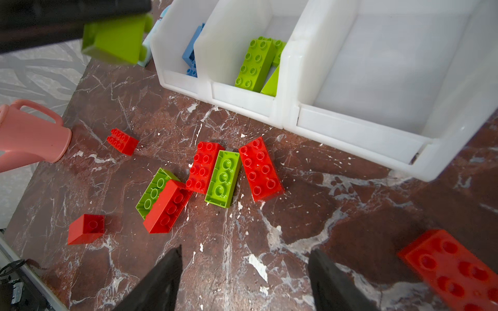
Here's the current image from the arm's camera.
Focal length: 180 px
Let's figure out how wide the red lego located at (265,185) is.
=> 3.1 centimeters.
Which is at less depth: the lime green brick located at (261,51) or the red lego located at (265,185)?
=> The red lego.
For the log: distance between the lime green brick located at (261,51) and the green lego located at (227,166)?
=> 14.8 centimeters.
